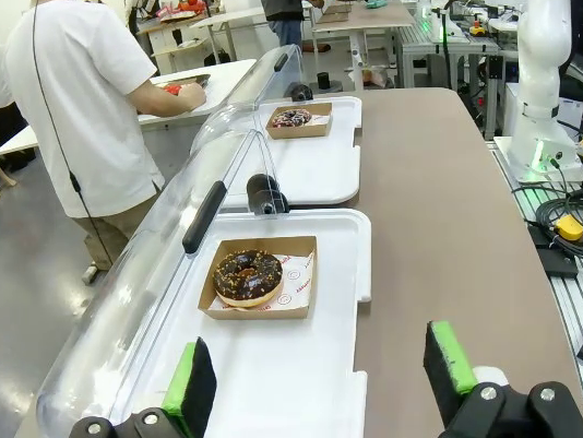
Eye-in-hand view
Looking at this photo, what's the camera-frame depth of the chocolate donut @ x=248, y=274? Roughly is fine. 0.51 m
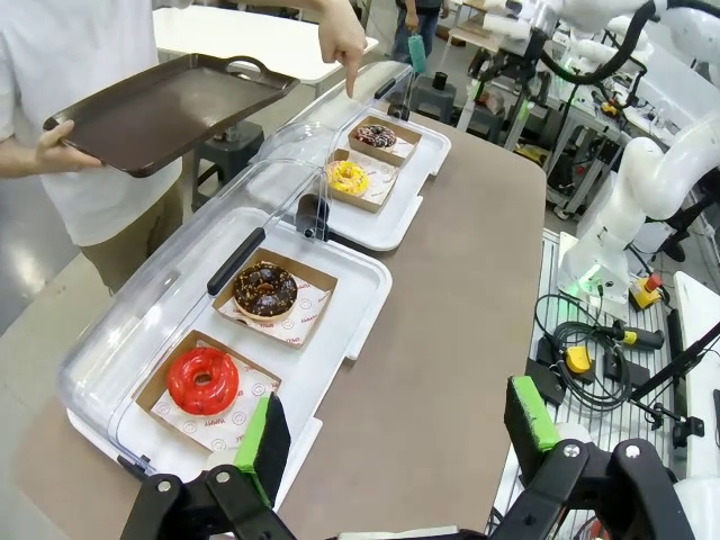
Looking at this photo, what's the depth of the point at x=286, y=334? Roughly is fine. 0.57 m
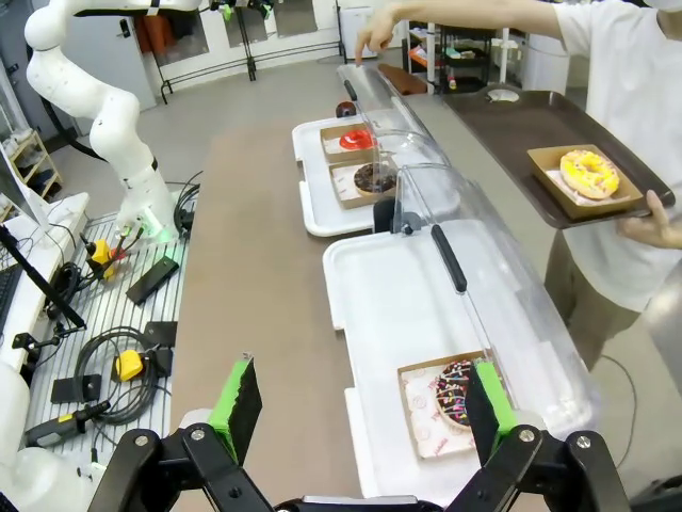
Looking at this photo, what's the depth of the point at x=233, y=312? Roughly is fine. 0.63 m
